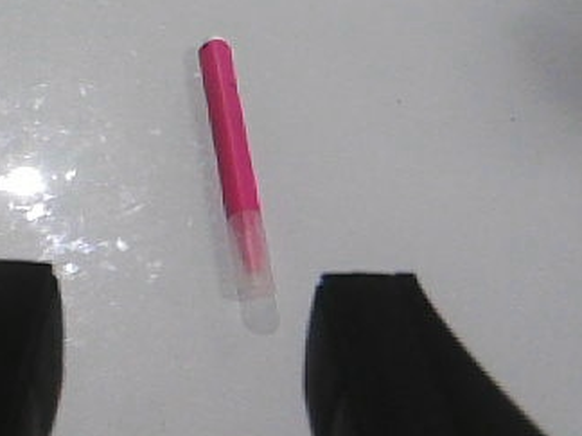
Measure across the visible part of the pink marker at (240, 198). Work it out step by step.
Real size: about 12.5 cm
Edge pixels: (214, 40), (257, 299)
Size in pixels = sqrt((257 - 214)^2 + (299 - 40)^2) = 263 px
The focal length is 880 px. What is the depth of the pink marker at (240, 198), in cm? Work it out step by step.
Distance from the camera = focal length * real size / size in pixels = 880 * 12.5 / 263 = 41.8 cm
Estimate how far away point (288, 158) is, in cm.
40.6
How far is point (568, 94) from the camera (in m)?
0.43
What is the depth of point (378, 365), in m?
0.10
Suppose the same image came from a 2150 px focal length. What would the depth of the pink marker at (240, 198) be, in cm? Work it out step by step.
Distance from the camera = focal length * real size / size in pixels = 2150 * 12.5 / 263 = 102.2 cm
